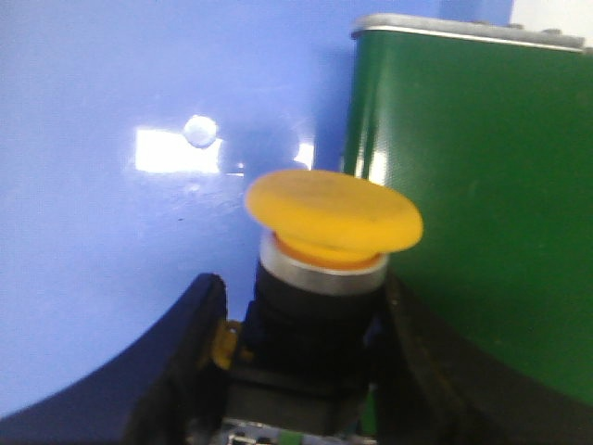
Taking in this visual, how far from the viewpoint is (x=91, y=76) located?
0.730 feet

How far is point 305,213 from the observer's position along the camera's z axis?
0.100 metres

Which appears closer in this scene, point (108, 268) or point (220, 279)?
point (220, 279)

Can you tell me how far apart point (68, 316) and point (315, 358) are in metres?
0.177

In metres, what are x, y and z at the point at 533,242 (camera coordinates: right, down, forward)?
(0.089, 0.015, 0.173)

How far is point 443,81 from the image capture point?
16.5 centimetres

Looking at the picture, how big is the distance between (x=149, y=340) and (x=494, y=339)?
138mm

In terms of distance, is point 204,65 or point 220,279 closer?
point 220,279

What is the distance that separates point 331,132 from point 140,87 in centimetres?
9.7

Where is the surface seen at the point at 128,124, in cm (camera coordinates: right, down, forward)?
(-8.3, -3.8, 22.5)

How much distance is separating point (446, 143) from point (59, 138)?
0.592 feet

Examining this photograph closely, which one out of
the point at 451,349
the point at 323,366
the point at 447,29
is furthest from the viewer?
the point at 447,29

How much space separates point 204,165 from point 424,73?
0.383ft

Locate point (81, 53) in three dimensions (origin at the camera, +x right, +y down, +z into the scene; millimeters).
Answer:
(-104, -72, 221)

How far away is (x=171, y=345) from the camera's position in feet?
0.278

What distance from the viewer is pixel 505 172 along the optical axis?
0.170 m

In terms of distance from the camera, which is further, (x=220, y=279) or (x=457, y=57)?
(x=457, y=57)

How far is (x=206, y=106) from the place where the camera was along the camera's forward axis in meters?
0.227

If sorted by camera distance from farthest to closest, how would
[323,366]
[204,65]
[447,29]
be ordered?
1. [204,65]
2. [447,29]
3. [323,366]

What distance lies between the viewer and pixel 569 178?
6.73 inches

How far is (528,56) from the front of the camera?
6.50 inches

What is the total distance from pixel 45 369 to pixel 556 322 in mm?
238

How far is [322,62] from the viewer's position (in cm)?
22.7
